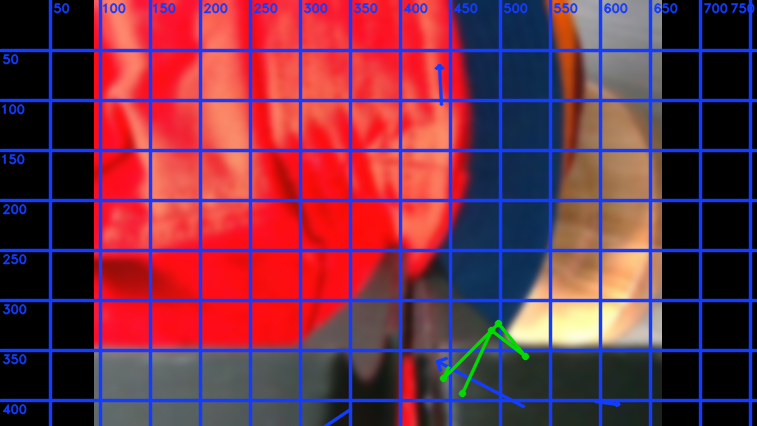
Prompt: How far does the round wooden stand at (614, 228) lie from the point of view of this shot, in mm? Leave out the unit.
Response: 231

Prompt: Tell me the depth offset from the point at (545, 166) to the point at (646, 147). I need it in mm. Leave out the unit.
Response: 89

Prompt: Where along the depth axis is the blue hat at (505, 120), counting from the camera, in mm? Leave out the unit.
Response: 131

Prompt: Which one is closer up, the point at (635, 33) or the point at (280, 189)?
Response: point at (280, 189)

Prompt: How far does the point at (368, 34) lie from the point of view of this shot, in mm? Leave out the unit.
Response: 117

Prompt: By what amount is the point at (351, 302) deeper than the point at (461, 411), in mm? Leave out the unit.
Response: 70

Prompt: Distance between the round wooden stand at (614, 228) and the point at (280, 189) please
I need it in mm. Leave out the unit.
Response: 168

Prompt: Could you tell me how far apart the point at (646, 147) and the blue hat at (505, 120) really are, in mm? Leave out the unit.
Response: 128

